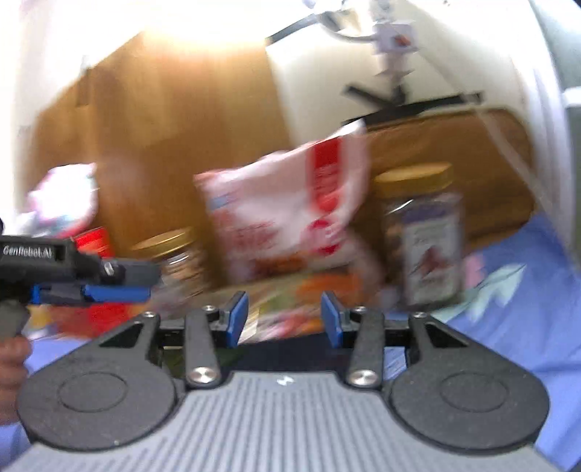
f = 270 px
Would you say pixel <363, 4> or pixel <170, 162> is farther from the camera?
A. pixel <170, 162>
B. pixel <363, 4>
A.

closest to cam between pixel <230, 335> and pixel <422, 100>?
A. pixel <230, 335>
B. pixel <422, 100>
A.

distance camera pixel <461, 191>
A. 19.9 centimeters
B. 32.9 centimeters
B.

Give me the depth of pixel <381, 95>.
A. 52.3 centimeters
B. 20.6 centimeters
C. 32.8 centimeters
C.

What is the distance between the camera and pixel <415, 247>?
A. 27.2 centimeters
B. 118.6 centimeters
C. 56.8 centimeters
A.

